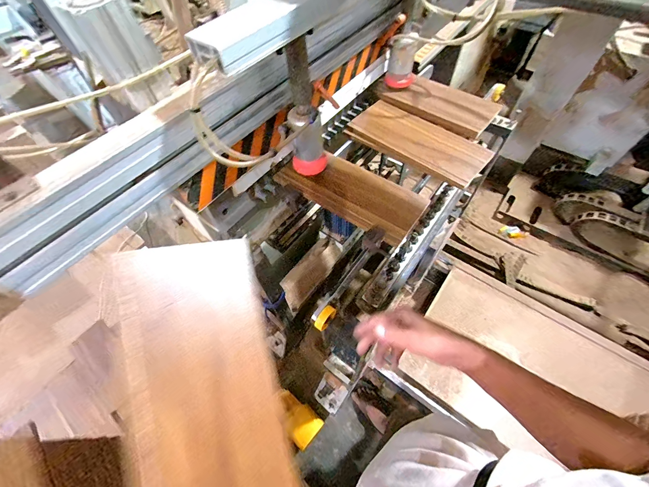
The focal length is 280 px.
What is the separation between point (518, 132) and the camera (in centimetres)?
166.2

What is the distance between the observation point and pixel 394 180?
136.3cm

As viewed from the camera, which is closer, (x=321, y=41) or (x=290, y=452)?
(x=290, y=452)

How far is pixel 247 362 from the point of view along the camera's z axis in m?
0.332

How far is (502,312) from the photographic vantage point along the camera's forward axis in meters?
1.171

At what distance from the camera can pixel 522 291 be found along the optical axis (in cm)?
139.3

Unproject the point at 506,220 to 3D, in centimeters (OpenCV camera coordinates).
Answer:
(109.2, -13.7, 170.2)

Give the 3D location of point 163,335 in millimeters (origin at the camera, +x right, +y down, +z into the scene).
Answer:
(-172, 99, 303)

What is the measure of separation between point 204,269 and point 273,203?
1.245 ft

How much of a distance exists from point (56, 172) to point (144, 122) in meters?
0.123

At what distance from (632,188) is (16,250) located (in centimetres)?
248.3

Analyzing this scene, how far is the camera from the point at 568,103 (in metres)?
1.402

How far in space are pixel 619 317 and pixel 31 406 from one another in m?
2.415

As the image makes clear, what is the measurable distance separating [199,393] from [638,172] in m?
2.262

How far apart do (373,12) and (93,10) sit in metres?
0.518

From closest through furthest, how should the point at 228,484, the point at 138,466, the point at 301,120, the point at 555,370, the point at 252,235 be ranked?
the point at 138,466, the point at 228,484, the point at 301,120, the point at 252,235, the point at 555,370

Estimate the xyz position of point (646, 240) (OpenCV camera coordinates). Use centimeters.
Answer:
(152.0, -1.2, 133.5)

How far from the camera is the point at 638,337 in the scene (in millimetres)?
1232

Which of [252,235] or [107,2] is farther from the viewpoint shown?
[252,235]

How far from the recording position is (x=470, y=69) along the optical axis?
1791 millimetres

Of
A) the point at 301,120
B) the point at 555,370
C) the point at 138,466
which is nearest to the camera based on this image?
the point at 138,466

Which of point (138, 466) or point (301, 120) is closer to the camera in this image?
point (138, 466)

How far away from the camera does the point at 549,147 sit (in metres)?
1.643
